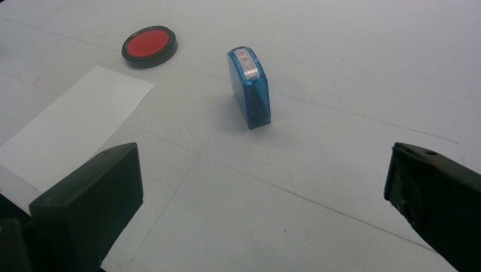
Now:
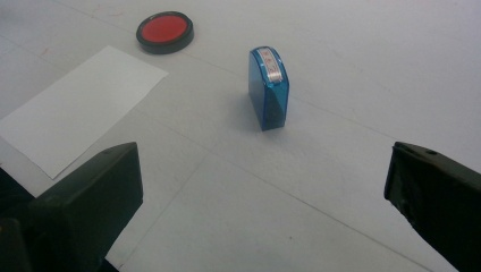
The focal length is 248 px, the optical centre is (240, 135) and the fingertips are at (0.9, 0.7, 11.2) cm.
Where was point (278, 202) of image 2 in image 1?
[270, 197]
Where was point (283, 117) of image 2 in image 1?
[268, 113]
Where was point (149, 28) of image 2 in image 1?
[133, 45]
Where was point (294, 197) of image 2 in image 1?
[285, 191]
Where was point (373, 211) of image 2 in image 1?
[366, 195]
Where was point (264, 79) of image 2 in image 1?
[242, 78]
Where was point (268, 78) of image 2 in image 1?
[245, 76]
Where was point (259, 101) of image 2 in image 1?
[242, 100]
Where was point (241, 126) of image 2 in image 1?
[228, 127]
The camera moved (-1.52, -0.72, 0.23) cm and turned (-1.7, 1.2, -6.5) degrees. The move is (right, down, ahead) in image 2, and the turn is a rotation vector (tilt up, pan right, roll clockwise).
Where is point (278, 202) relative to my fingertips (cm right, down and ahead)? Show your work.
Same point in image 1: (270, 197)
Lens distortion: small
Corrected for the turn = (270, 197) rotated by (1.7, -1.2, 6.5) degrees = (258, 192)
Disparity in x = 258 - 278 = -20 px
Pixels from centre = 258 - 240 = 18 px
Depth = (focal length * move right - pixels from centre * move ahead) / disparity = (248 * (-1.52) - 18 * 0.23) / (-20) = (-376.96 - 4.14) / (-20) = -381.1 / (-20) = 19.1 cm
Right of the camera = (x - centre x) * depth / focal length = (278 - 240) * 19.1 / 248 = 2.9 cm
Down from the camera = (y - centre y) * depth / focal length = (202 - 135) * 19.1 / 248 = 5.2 cm
Offset = (right, down, depth) - fingertips = (2.9, 5.2, 19.1) - (0.9, 0.7, 11.2) = (2.0, 4.5, 7.9) cm
Between the fingers? no
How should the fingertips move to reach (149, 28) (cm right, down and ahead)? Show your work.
Same point in image 1: (133, 45)
Lens distortion: small
Corrected for the turn = (133, 45) rotated by (1.7, -1.2, 6.5) degrees = (137, 24)
Disparity in x = 137 - 149 = -12 px
Pixels from centre = 137 - 240 = -103 px
Depth = (focal length * move right - pixels from centre * move ahead) / disparity = (248 * (-1.52) - (-103) * 0.23) / (-12) = (-376.96 - (-23.69)) / (-12) = -353.27 / (-12) = 29.4 cm
Right of the camera: about -10.9 cm
Down from the camera: about -12.8 cm
Offset = (right, down, depth) - fingertips = (-10.9, -12.8, 29.4) - (0.9, 0.7, 11.2) = (-11.8, -13.5, 18.2) cm
Between the fingers? no
